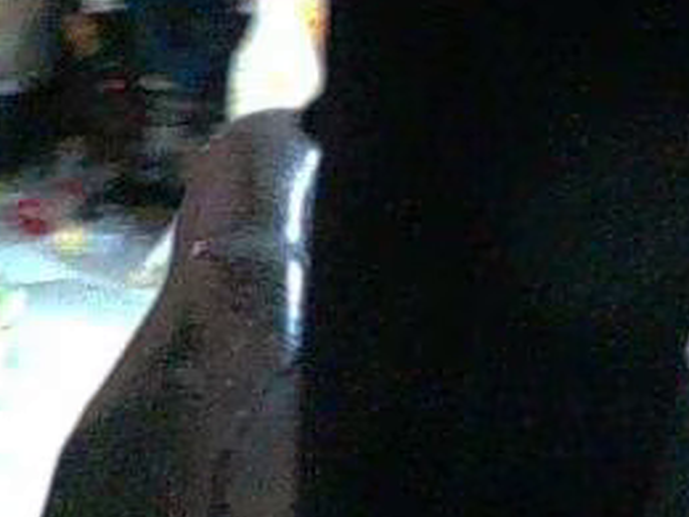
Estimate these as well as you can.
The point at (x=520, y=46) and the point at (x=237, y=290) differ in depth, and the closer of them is the point at (x=520, y=46).
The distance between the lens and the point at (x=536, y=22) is six centimetres.
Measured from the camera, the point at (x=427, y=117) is six centimetres away.
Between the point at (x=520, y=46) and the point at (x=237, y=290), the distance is three centimetres.
